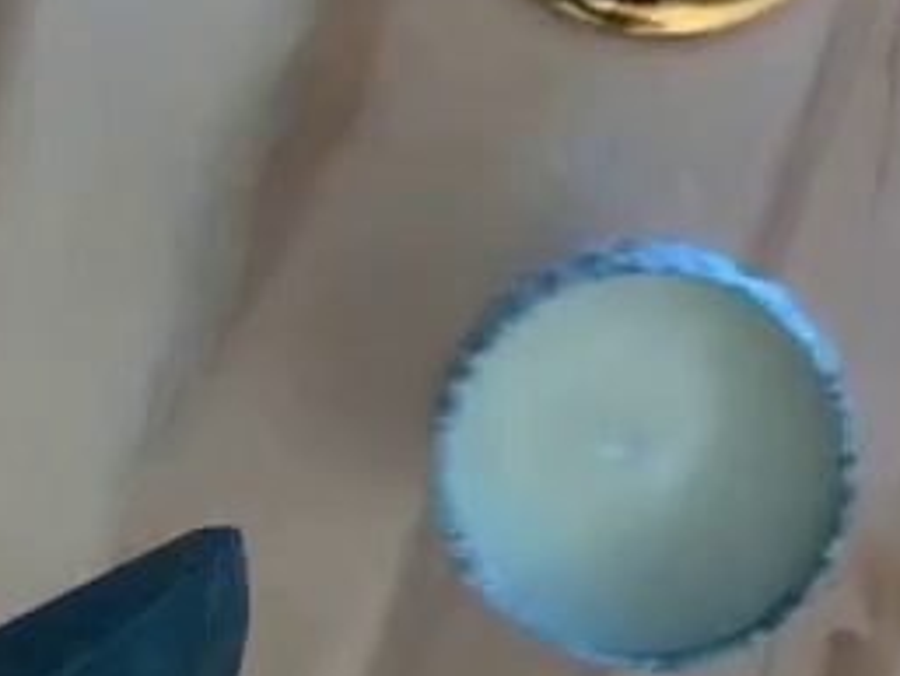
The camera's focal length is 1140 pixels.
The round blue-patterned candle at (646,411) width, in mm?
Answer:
That'd be about 59 mm.
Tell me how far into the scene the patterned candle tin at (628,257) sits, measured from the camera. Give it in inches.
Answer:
It's 6.3 in away.
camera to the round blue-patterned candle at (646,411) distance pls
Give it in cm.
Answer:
16.5 cm or so.
